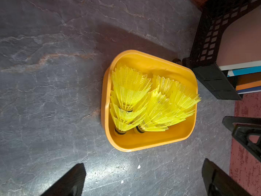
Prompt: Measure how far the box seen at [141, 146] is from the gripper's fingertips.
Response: It measures 13.5 centimetres.

